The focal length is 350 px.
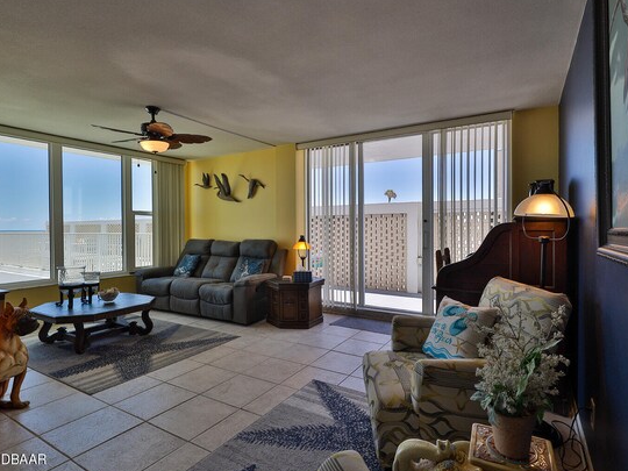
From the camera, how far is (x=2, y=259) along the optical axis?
470 cm

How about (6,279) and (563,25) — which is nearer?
(563,25)

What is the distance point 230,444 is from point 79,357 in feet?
7.62

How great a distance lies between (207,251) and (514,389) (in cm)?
550

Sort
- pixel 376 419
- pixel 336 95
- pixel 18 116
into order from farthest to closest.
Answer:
pixel 18 116
pixel 336 95
pixel 376 419

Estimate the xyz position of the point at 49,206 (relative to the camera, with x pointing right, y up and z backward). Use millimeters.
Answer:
(-3664, 406, -4990)

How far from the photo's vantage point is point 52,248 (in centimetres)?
500

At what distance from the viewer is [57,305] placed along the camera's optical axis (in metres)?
3.91

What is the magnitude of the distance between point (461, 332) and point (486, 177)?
2534 millimetres

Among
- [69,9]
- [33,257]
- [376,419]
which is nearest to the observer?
[376,419]

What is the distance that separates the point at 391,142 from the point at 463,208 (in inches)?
56.0

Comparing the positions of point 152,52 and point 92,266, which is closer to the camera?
point 152,52

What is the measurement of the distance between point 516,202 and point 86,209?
5.91 meters

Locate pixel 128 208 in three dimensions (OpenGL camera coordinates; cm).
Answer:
(-304, 44, -586)

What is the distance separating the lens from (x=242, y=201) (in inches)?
239

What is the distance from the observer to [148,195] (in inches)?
243

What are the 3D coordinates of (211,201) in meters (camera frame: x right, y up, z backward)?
(-1.87, 0.62, -6.47)

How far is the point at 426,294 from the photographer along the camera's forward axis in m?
4.37

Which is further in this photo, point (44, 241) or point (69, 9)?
point (44, 241)

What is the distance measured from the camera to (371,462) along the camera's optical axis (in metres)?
1.89

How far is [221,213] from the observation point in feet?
20.8

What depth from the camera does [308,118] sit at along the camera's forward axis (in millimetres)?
4089

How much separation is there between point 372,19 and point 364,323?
353 centimetres
